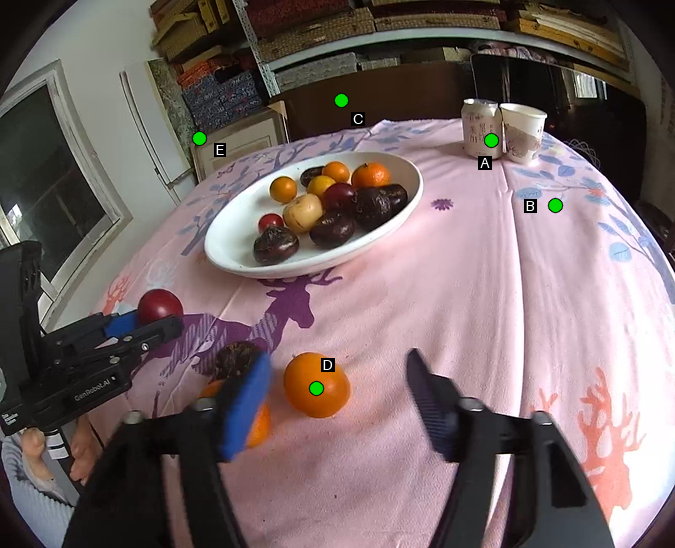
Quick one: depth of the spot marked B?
I'd estimate 20.3 centimetres.

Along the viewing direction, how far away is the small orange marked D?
I'd say 12.8 centimetres.

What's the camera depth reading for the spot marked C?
Estimated at 92.8 centimetres.

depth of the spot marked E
The depth is 119.3 centimetres.

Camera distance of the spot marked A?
I'd estimate 28.5 centimetres.

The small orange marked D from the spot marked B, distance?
Straight line: 30.0 centimetres.

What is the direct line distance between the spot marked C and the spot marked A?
Just about 91.2 centimetres.

